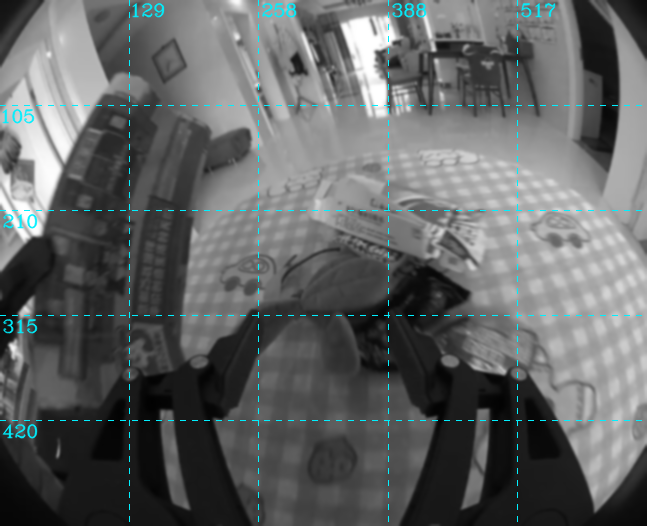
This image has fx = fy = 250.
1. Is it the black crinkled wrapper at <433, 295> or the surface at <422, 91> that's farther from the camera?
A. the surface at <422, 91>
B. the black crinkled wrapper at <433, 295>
A.
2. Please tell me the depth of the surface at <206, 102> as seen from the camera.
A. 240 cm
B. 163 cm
A.
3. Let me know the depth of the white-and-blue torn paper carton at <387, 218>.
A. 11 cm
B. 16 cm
B.
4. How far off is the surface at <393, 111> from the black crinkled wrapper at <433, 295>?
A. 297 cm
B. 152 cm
A.
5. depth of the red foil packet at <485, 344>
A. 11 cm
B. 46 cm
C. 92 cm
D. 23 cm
A.
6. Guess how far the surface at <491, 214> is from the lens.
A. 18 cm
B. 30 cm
A.
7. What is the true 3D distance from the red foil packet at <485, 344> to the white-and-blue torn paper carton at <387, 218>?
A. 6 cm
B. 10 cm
B.
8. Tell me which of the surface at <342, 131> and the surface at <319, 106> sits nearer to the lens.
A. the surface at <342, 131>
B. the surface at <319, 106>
A.
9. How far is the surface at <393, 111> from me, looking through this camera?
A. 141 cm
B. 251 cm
B.
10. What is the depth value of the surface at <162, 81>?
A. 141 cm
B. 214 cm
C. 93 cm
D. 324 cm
B.
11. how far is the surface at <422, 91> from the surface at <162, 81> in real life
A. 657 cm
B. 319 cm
B.
